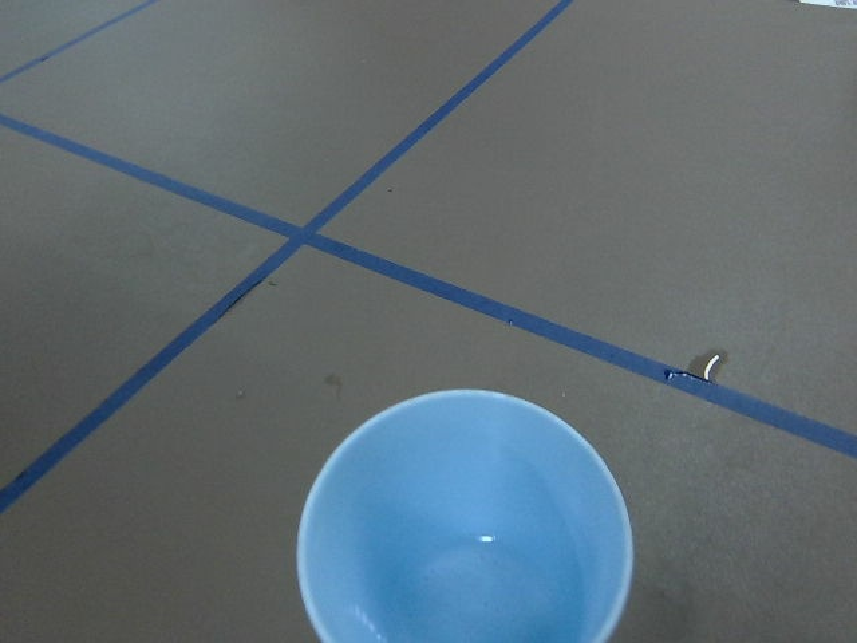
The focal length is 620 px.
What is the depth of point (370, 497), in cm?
17.9
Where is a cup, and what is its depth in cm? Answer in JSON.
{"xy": [465, 519], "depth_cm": 20.5}
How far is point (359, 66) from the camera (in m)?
0.488
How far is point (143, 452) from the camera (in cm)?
26.6
